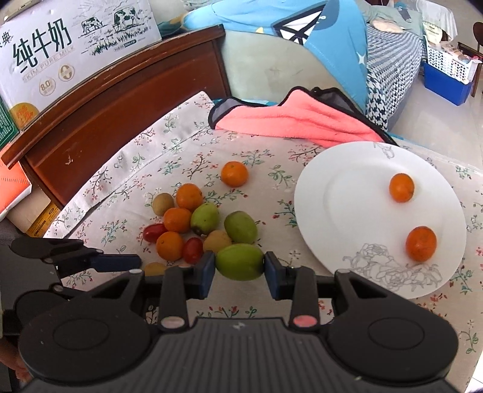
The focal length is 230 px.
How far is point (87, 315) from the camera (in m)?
0.051
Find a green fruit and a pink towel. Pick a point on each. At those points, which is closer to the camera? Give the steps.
Green fruit: at (240, 262), depth: about 13.4 cm
Pink towel: at (302, 116), depth: about 30.7 cm
Compare the depths: 13.4 < 30.7
Answer: green fruit
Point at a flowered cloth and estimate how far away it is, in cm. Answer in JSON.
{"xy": [178, 150], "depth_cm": 37.2}
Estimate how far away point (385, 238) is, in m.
0.181
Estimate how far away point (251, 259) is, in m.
0.135
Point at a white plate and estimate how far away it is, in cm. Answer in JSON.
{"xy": [351, 223], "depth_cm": 20.1}
